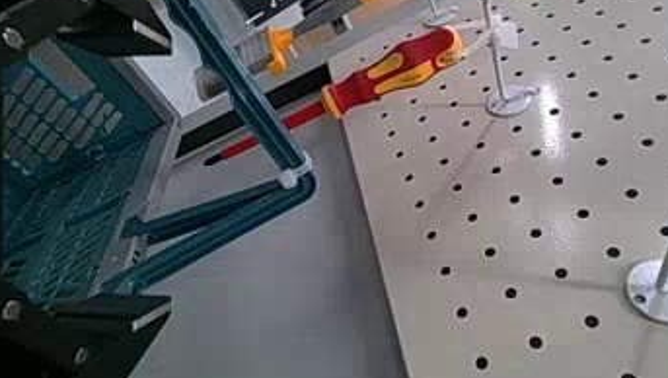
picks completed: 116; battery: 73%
Prompt: Is the point at (598, 195) in front of the point at (98, 104), as seen from the camera? Answer yes or no.
Response: Yes.

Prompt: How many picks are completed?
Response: 116 picks

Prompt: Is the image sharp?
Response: No, slightly soft and grainy

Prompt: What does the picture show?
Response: A robot gripper's view of a teal basket, a red and yellow screwdriver and a pale pegboard with metal pegs.

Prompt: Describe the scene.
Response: A teal plastic basket with a folding handle sits on the left, between dark gripper fingers at the photo's edge. A red and yellow screwdriver lies behind the handle, with its grip over a pale perforated board. Metal pegs with round bases stand on the board, and a few other items are partly visible at the top.

